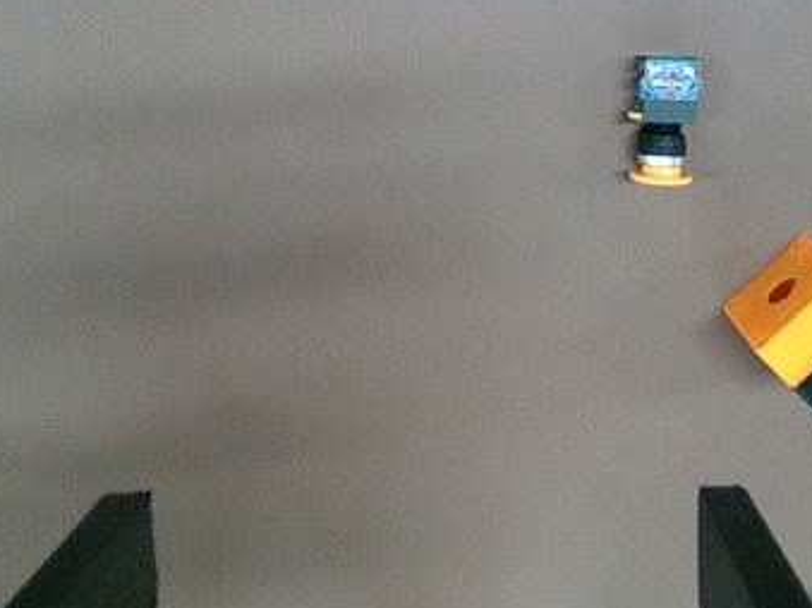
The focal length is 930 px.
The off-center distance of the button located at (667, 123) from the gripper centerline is twelve centimetres right.
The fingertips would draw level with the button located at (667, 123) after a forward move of forty centimetres.
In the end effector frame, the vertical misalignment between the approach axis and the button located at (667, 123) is four centimetres up.
